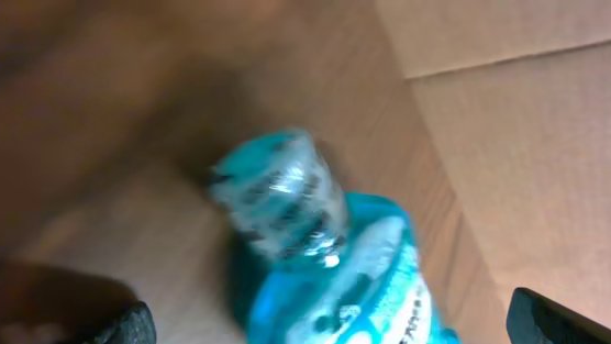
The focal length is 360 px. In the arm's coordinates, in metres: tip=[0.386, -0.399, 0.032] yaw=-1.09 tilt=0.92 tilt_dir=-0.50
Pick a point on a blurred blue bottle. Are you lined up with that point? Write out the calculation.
Blurred blue bottle: at (333, 297)
Where the gripper would land if lowered straight down: (294, 319)
Error right in the image ≈ 0.010 m
Error up in the image ≈ 0.006 m
Image right, in the arm's axes = (cos(yaw), sin(yaw)) = (cos(-1.09), sin(-1.09)) = (0.462, -0.887)
Image up, in the arm's axes = (-sin(yaw), cos(yaw)) = (0.887, 0.462)
Move = error right × image right + error up × image up = 0.010 × (0.462, -0.887) + 0.006 × (0.887, 0.462) = (0.010, -0.006) m
New position = tip + move = (0.386, -0.399) + (0.010, -0.006) = (0.396, -0.405) m
Distance to move = √(0.010² + (-0.006)²) = 0.012 m
Lined up (within 0.02 m)? 0.012 < 0.02, so yes
